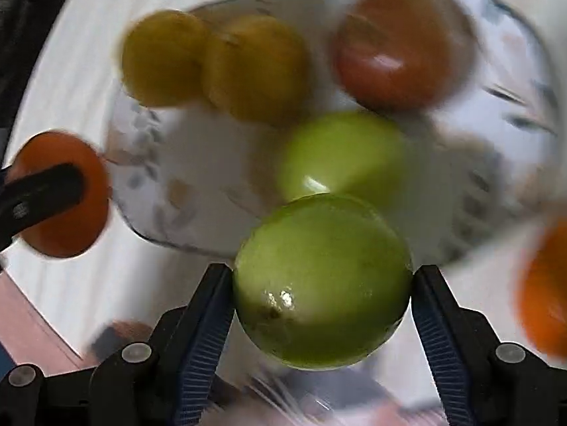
Input: A helper must lay a rope straight from the camera to one object. Which requires the longest rope, the dark red apple at (399, 48) or the green apple at (322, 275)?
A. the dark red apple
B. the green apple
Output: A
Input: Scanning the photo from top to bottom, which of the green apple at (322, 275) or the dark red apple at (399, 48) would you reach last?
A. the dark red apple
B. the green apple
Output: B
